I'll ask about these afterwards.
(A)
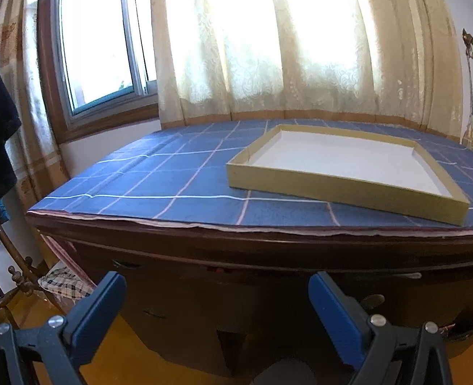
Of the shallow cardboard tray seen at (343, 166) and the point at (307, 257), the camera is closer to the point at (307, 257).
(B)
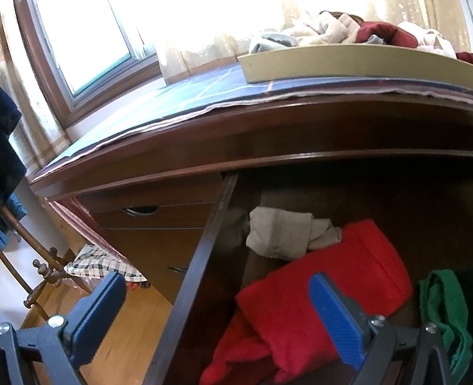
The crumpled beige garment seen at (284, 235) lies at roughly 0.200 m from the camera.
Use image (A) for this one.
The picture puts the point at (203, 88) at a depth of 0.683 m.
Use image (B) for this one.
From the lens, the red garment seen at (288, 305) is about 0.143 m away.
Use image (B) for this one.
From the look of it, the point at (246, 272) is 0.213 m from the camera.
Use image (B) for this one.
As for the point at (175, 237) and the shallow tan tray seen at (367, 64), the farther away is the point at (175, 237).
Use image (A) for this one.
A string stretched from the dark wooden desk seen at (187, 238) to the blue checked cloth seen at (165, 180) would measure 0.141 m.
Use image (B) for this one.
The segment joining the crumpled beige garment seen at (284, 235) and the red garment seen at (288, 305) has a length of 0.071 m.
